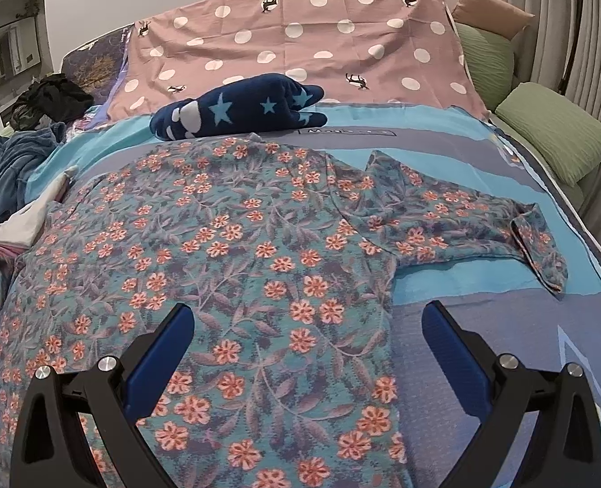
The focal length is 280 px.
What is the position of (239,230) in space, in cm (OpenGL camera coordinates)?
(-5.8, 1.3, -25.5)

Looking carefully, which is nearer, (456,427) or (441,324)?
(441,324)

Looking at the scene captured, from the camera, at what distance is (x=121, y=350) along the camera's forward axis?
164 mm

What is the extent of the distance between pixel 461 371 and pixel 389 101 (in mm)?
816

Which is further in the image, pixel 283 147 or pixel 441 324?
pixel 283 147

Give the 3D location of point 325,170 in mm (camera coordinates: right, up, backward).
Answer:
(29, 83, -305)

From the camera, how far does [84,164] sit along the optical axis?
0.567 metres

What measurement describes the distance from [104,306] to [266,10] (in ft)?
3.807

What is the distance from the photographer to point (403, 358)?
16.9cm

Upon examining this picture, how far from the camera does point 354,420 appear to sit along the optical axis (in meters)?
0.134

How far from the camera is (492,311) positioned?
186mm

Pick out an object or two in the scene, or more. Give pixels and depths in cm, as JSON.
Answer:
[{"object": "navy star blanket", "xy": [242, 109], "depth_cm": 41.1}, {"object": "pink dotted cover", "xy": [305, 46], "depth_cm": 82.5}]

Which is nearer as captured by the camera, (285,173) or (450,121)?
(285,173)

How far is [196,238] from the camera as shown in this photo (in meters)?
0.251

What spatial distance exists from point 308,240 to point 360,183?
10.1cm

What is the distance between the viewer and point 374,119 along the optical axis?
0.643m

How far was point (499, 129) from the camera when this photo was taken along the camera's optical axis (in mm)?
575

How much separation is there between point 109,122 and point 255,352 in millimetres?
994
